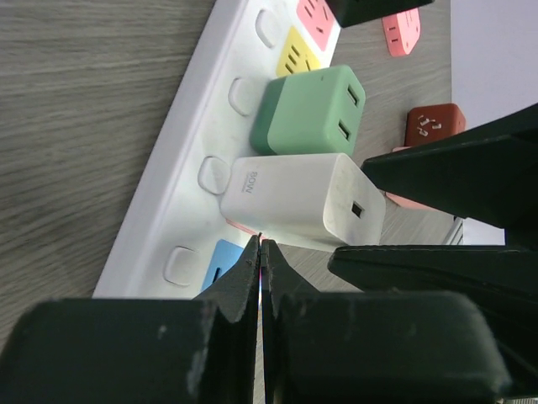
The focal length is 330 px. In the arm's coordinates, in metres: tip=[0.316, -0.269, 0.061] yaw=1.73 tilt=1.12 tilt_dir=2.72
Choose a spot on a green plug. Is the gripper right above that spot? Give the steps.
Green plug: at (311, 109)
Spot straight below the gripper: (262, 244)
Error right in the image ≈ 0.013 m
Error up in the image ≈ 0.060 m
Image right, in the arm's axes = (cos(yaw), sin(yaw)) = (cos(1.73), sin(1.73)) = (-0.159, 0.987)
Image up, in the arm's axes = (-sin(yaw), cos(yaw)) = (-0.987, -0.159)
Move = error right * image right + error up * image up = 0.013 * (-0.159, 0.987) + 0.060 * (-0.987, -0.159) = (-0.061, 0.003) m
Goal = tip + move = (0.316, -0.269) + (-0.061, 0.003) = (0.255, -0.266) m
Length of the move = sqrt((-0.061)^2 + 0.003^2) = 0.061 m
Lined up (within 0.02 m)? 0.061 >= 0.02, so no
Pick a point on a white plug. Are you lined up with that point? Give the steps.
White plug: at (308, 201)
Spot straight below the gripper: (262, 244)
Error right in the image ≈ -0.007 m (measured in the arm's xy plane; from this camera angle, the point appears right of the landing spot)
Error up in the image ≈ 0.019 m
Image right, in the arm's axes = (cos(yaw), sin(yaw)) = (cos(1.73), sin(1.73)) = (-0.159, 0.987)
Image up, in the arm's axes = (-sin(yaw), cos(yaw)) = (-0.987, -0.159)
Move = error right * image right + error up * image up = -0.007 * (-0.159, 0.987) + 0.019 * (-0.987, -0.159) = (-0.018, -0.010) m
Goal = tip + move = (0.316, -0.269) + (-0.018, -0.010) = (0.298, -0.279) m
Length of the move = sqrt((-0.018)^2 + (-0.010)^2) = 0.021 m
Lined up (within 0.02 m)? 0.021 >= 0.02, so no
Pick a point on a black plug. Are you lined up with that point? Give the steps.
Black plug: at (350, 13)
Spot straight below the gripper: (262, 244)
Error right in the image ≈ 0.085 m
Error up in the image ≈ 0.138 m
Image right, in the arm's axes = (cos(yaw), sin(yaw)) = (cos(1.73), sin(1.73)) = (-0.159, 0.987)
Image up, in the arm's axes = (-sin(yaw), cos(yaw)) = (-0.987, -0.159)
Move = error right * image right + error up * image up = 0.085 * (-0.159, 0.987) + 0.138 * (-0.987, -0.159) = (-0.150, 0.062) m
Goal = tip + move = (0.316, -0.269) + (-0.150, 0.062) = (0.166, -0.207) m
Length of the move = sqrt((-0.150)^2 + 0.062^2) = 0.162 m
Lined up (within 0.02 m)? 0.162 >= 0.02, so no
